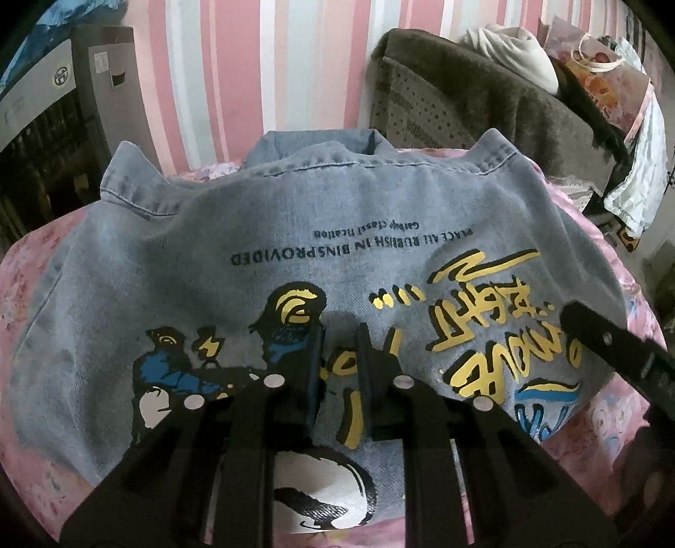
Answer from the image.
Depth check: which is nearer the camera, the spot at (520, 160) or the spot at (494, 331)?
Closer: the spot at (494, 331)
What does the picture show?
A grey-blue denim garment with yellow, blue, black and white printed designs lies on a pink patterned surface, with black gripper fingers in front of it and a striped backdrop and draped fabrics behind.
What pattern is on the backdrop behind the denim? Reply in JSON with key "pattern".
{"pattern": "vertical stripes"}
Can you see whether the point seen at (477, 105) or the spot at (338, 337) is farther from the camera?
The point seen at (477, 105), I'd say.
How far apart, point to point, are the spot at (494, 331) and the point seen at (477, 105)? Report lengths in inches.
~16.3 in
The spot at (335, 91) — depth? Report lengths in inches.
Roughly 24.1 in.
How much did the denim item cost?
Can't tell from the photo.
